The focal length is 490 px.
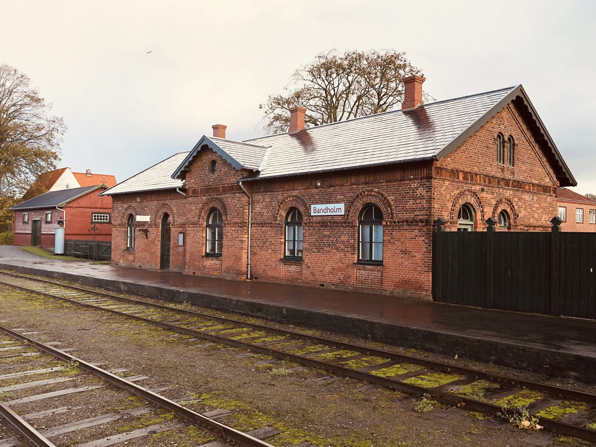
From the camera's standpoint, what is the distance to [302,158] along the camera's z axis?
1671 cm

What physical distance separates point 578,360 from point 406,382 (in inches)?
99.3

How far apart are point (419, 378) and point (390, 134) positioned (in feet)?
31.4

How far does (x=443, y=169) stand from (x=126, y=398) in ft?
31.8

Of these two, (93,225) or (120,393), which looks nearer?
(120,393)

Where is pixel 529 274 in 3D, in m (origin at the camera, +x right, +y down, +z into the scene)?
(5.05, 1.12, 10.78)

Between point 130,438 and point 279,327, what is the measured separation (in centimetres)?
597

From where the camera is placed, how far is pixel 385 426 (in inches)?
204

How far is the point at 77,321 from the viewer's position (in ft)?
36.2

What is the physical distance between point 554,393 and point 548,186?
12.9m

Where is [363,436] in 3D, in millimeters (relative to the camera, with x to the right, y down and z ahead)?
(644, 2114, 4903)

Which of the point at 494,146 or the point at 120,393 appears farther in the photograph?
the point at 494,146

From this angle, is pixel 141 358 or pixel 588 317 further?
pixel 588 317

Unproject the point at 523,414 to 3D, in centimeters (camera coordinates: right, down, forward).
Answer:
(244, 206, 536)

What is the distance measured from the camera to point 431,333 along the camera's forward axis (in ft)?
28.0

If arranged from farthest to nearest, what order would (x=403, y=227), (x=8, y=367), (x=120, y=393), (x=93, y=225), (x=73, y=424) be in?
(x=93, y=225)
(x=403, y=227)
(x=8, y=367)
(x=120, y=393)
(x=73, y=424)

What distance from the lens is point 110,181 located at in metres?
55.9

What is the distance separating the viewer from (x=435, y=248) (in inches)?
488

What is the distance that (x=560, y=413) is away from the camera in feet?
18.6

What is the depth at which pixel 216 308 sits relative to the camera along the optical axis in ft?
42.4

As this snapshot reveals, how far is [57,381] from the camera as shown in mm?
6595

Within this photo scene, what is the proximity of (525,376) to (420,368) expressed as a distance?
1.48 m

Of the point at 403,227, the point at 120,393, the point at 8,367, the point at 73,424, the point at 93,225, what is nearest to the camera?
the point at 73,424
